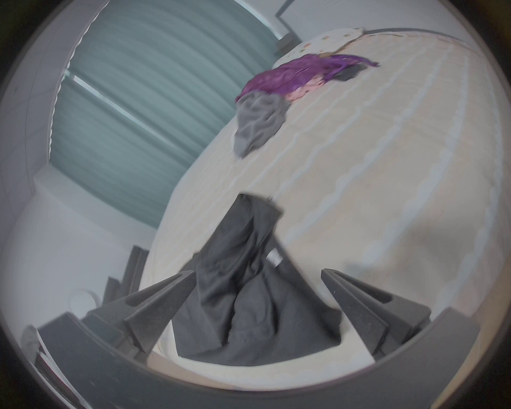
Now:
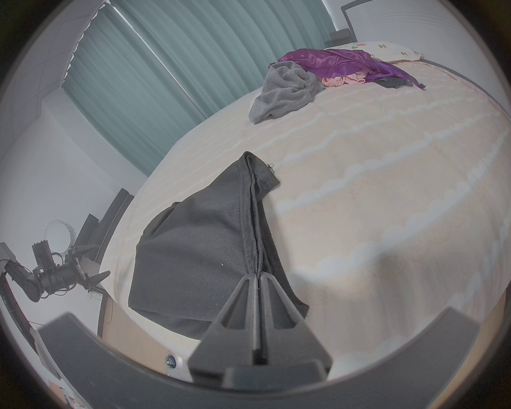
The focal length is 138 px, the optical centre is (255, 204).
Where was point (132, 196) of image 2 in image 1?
[146, 251]
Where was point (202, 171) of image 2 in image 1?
[209, 216]
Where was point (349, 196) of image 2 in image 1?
[345, 206]
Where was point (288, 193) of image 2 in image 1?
[293, 218]
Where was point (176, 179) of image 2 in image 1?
[187, 228]
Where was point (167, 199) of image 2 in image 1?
[185, 248]
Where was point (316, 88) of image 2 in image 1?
[284, 107]
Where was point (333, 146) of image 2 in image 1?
[318, 162]
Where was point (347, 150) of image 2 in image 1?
[331, 162]
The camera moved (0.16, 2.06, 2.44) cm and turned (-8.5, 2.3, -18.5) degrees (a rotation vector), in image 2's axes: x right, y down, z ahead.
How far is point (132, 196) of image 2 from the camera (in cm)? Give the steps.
Same point in image 1: (146, 251)
Lens distortion: too large to triangulate
Depth ~ 182.5 cm
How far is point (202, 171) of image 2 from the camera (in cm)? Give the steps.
Same point in image 1: (209, 216)
Lens distortion: small
Corrected for the turn = (209, 216) rotated by (8.5, -2.3, 18.5) degrees = (204, 179)
Disparity in y = 179 - 171 = 8 px, too small to triangulate
Depth ~ 32.9 cm
